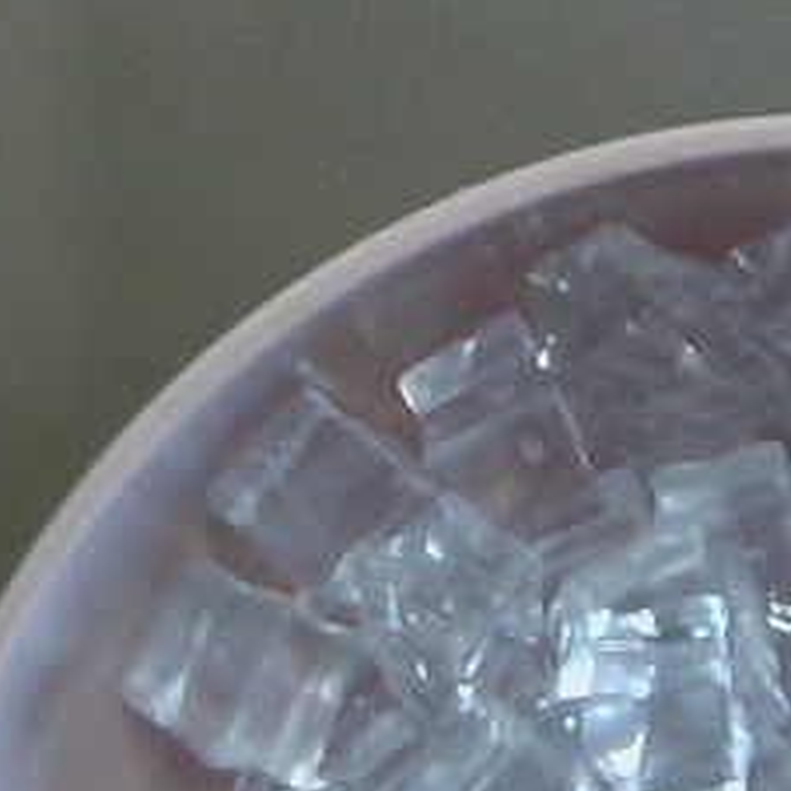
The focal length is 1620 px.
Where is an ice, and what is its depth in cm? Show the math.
Location: (236, 670)
Opposite edges: (156, 632), (331, 728)
Span in the image = sqrt((331 - 156)**2 + (728 - 632)**2) = 200 px
Actual span ~ 2.7 cm
Depth = focal length * actual span / span in the image = 1620 * 2.7 / 200 = 21.9 cm
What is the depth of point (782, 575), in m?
0.215
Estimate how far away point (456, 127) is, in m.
0.267
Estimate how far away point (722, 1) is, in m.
0.268
